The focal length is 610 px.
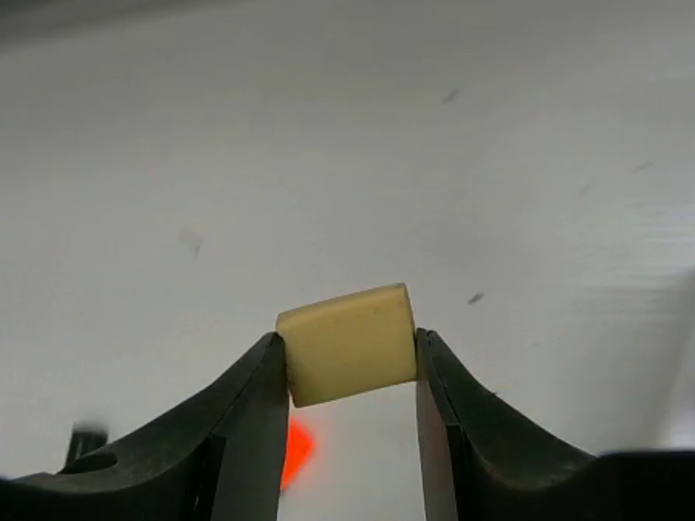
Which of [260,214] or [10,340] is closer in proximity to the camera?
[260,214]

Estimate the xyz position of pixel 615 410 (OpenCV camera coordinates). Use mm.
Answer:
(124, 69, 275)

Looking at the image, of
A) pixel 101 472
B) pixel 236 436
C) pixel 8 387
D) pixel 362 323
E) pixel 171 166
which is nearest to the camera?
pixel 101 472

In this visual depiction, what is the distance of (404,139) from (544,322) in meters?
0.126

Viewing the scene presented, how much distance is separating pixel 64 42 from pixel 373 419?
1.225ft

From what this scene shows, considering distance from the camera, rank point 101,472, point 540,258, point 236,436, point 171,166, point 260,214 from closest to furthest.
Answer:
point 101,472 < point 236,436 < point 540,258 < point 260,214 < point 171,166

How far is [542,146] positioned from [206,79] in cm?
22.5

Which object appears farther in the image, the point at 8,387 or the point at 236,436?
the point at 8,387

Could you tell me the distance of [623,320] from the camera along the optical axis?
280mm

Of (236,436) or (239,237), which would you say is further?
(239,237)

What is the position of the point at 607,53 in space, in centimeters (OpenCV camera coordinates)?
(13.2, -10.5, 30.4)

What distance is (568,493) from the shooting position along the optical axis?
0.041 metres

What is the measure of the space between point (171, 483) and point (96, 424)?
36.9cm

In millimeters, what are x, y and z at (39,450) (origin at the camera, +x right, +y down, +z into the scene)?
(-205, 127, 412)

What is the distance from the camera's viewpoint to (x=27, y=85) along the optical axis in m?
0.482

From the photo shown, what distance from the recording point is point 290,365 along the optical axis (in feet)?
0.475

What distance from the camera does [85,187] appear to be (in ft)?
1.432

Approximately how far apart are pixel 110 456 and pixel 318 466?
0.267 metres

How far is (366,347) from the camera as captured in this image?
0.146m

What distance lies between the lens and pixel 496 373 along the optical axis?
0.984ft

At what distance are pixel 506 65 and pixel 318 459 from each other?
236 mm

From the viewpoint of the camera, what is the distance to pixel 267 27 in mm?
396

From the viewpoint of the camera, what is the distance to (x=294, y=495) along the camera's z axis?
33.2cm
